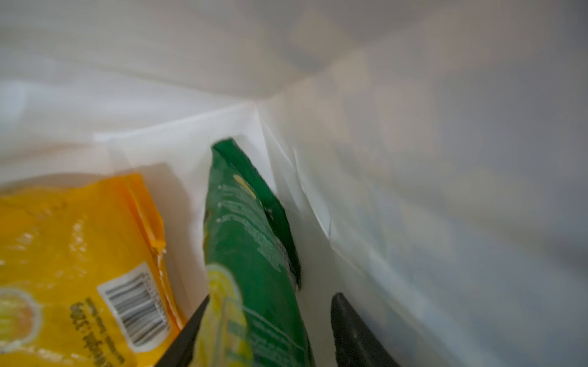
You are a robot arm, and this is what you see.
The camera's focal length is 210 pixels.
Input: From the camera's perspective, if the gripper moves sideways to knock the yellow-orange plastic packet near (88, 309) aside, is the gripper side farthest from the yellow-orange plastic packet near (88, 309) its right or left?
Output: Right
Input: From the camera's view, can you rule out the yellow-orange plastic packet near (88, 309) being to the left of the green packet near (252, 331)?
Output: No
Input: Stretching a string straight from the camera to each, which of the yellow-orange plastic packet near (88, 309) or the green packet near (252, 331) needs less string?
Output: The green packet
